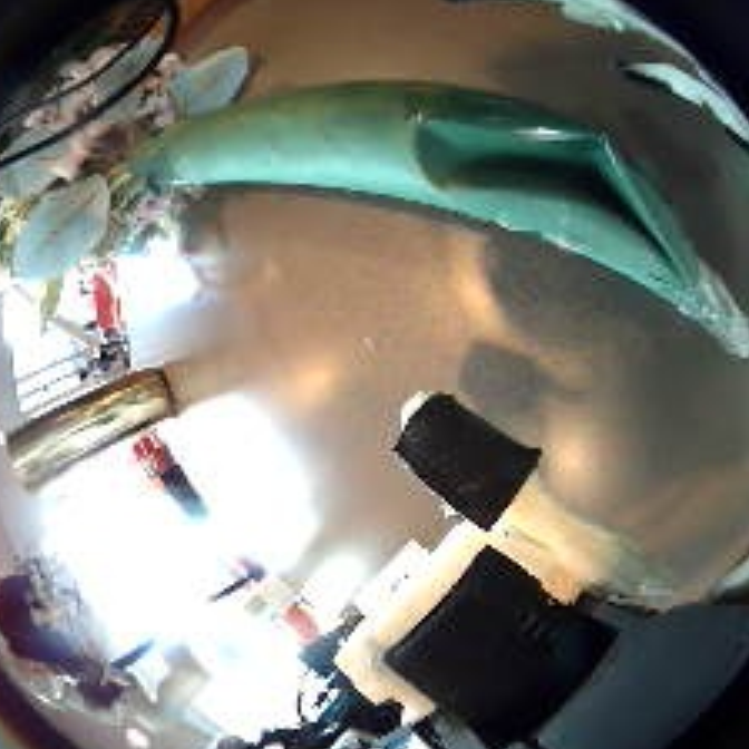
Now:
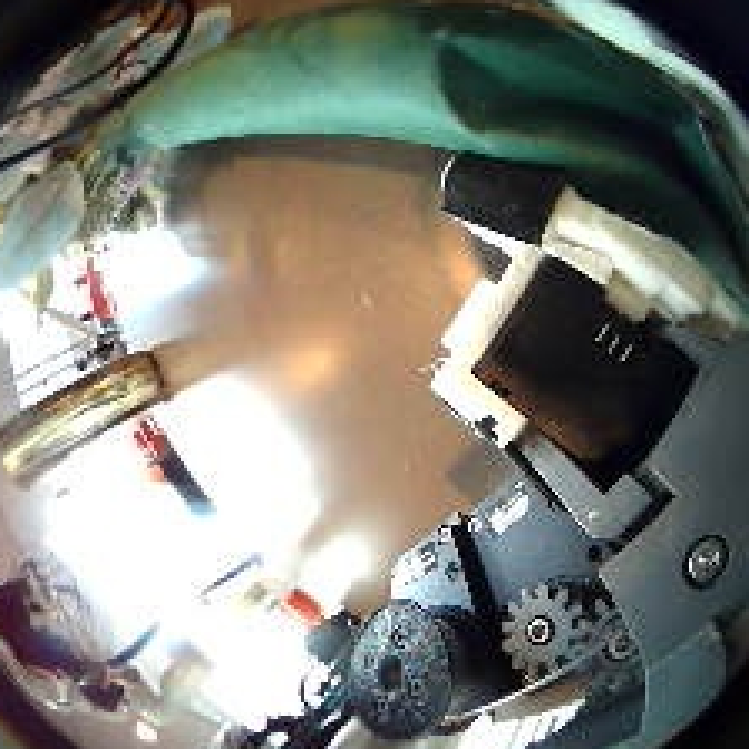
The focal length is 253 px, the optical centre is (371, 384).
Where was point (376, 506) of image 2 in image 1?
[373, 525]
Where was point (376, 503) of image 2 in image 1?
[373, 522]
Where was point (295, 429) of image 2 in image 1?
[298, 449]
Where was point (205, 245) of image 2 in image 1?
[218, 268]
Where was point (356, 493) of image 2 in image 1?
[353, 512]
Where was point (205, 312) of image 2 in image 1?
[214, 333]
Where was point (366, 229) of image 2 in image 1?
[366, 266]
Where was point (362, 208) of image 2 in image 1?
[363, 247]
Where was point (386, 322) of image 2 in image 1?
[384, 354]
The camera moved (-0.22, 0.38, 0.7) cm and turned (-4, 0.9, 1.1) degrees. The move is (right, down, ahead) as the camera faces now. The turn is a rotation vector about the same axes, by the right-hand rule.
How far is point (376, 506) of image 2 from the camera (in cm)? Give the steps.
In image 1: (373, 525)
Lens distortion: too large to triangulate
Estimated depth ≈ 14.6 cm
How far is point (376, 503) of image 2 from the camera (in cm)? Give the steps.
In image 1: (373, 522)
Lens distortion: too large to triangulate
Estimated depth ≈ 14.4 cm
